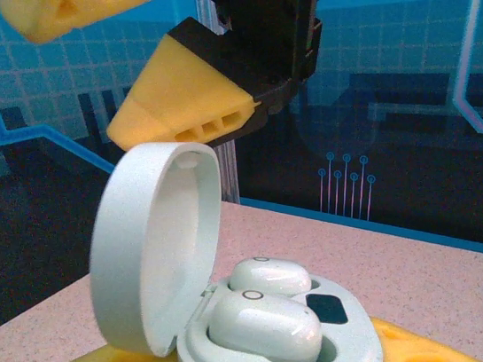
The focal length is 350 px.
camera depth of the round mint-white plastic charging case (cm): 7.5
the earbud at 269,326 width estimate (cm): 1.3
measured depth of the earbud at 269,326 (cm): 6.6
